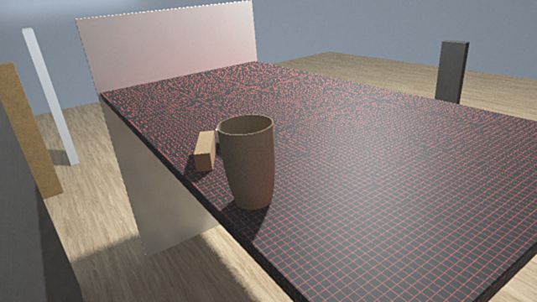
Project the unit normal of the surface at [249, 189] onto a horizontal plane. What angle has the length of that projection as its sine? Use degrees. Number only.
83
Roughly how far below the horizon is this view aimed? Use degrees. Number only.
25
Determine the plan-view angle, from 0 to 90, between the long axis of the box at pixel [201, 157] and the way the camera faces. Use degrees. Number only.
2
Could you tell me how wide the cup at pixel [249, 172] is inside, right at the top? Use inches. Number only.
3.5
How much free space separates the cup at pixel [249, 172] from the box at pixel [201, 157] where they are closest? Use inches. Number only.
4.4
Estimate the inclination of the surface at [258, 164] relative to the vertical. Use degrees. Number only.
2
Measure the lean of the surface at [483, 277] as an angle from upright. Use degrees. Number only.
90
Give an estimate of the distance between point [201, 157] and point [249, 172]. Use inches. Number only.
8.1
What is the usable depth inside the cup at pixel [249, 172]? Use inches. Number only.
5.6
